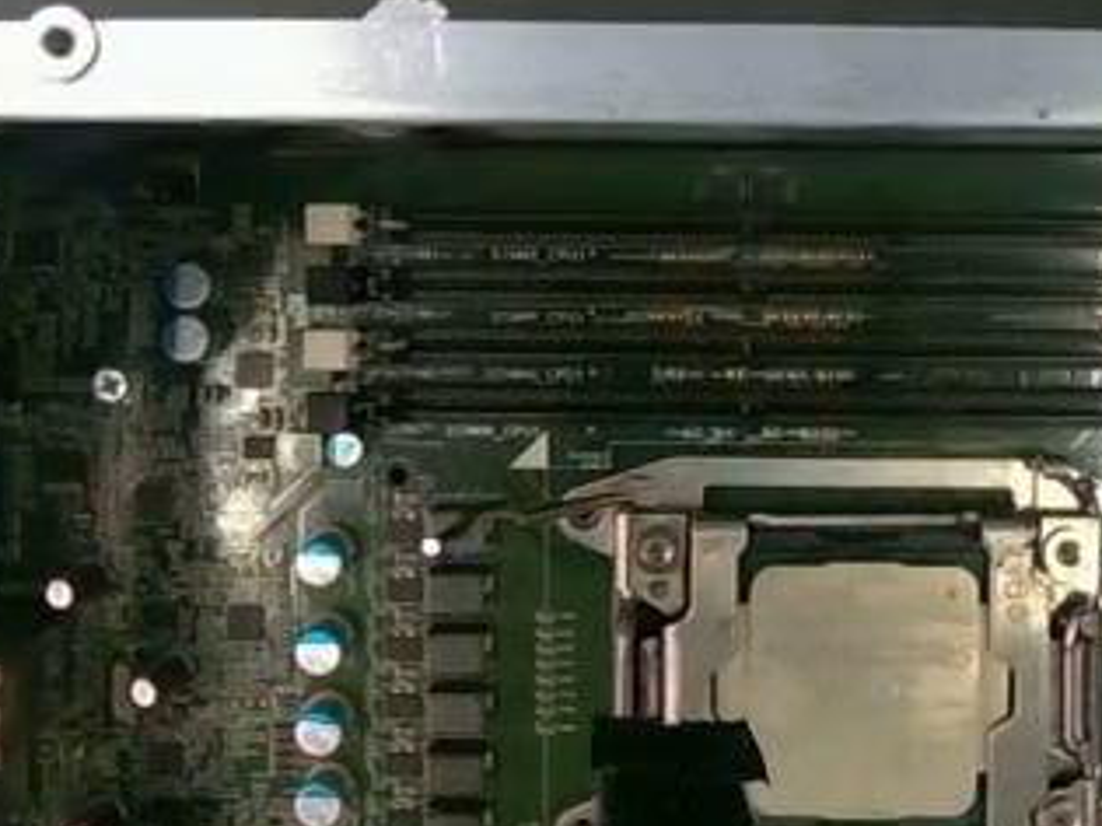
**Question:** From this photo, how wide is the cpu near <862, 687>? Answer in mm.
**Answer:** It measures about 47 mm.

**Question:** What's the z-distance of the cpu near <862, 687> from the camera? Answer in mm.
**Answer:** It's roughly 235 mm from the lens.

